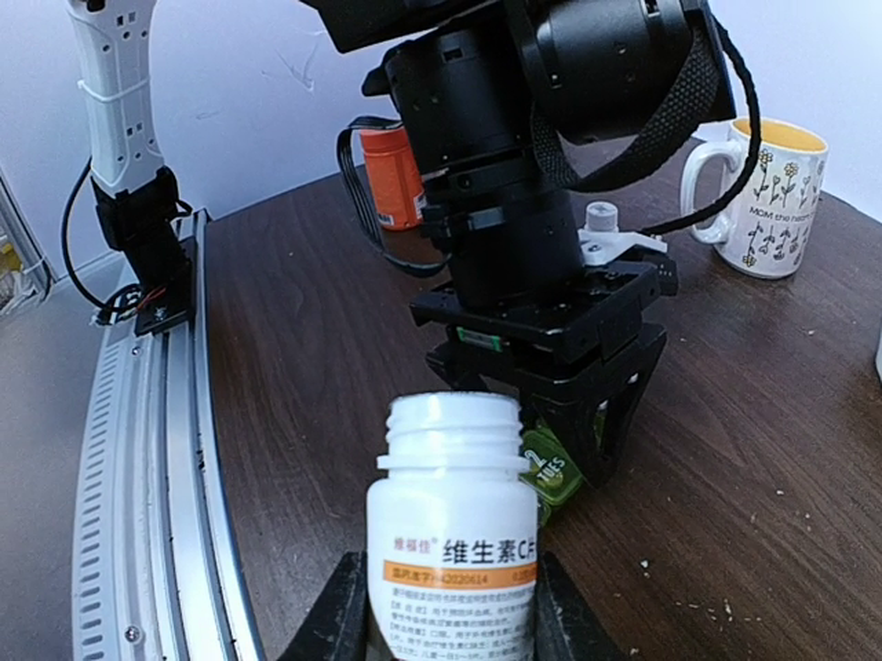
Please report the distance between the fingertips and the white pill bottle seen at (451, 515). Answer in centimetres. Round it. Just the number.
3
